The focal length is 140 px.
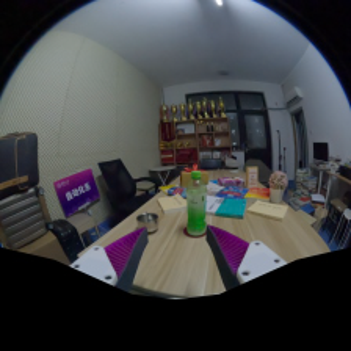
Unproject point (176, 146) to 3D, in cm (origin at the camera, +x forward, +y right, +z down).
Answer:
(344.6, -0.3, -72.0)

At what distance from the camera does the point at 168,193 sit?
35.52 inches

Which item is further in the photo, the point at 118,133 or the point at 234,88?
the point at 234,88

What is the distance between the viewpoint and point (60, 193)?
3.413 feet

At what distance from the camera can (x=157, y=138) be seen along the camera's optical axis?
11.028 feet

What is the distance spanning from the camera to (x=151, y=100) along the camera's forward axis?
2.917 m

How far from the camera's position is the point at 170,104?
350.5cm

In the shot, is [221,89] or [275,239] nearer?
[275,239]

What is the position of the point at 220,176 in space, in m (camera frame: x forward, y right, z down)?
(1.411, 0.467, 0.016)

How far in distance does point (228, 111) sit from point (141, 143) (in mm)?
2356

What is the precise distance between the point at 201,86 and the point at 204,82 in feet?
0.616

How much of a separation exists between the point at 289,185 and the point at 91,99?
4.910 m

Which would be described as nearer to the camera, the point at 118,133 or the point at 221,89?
the point at 118,133

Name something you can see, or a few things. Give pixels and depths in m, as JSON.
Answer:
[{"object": "teal box", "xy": [232, 206], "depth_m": 0.600}, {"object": "purple sign", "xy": [75, 192], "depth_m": 1.264}, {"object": "green bottle", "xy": [196, 209], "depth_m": 0.425}, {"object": "small metal cup", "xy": [148, 223], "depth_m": 0.459}, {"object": "wooden table", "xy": [176, 259], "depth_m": 0.334}]

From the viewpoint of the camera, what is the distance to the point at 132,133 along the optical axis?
7.763 ft

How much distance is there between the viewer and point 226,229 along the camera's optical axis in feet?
1.476

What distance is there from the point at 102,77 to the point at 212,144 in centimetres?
277.4

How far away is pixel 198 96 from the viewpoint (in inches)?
129.35
